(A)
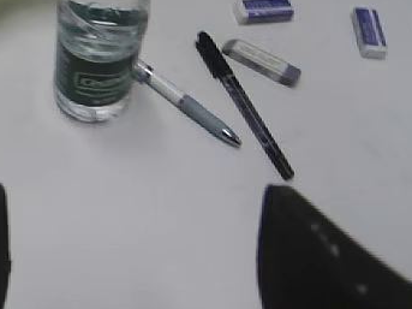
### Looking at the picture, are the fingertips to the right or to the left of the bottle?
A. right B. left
A.

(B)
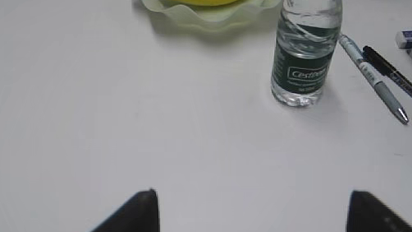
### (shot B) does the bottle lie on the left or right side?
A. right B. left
A.

